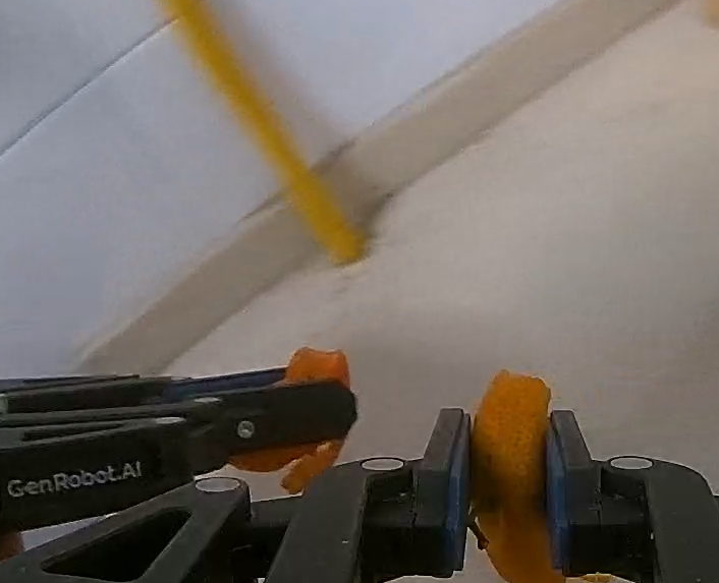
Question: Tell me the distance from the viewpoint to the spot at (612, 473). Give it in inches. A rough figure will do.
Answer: 4 inches.

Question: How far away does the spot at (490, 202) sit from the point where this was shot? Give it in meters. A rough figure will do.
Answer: 0.44 meters.

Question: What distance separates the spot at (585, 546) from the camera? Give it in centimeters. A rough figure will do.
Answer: 9 centimeters.

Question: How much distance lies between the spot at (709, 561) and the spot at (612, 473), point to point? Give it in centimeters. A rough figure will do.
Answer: 3 centimeters.

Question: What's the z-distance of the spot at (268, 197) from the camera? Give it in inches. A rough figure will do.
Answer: 20 inches.

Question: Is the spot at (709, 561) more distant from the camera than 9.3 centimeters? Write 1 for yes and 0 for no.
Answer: 0

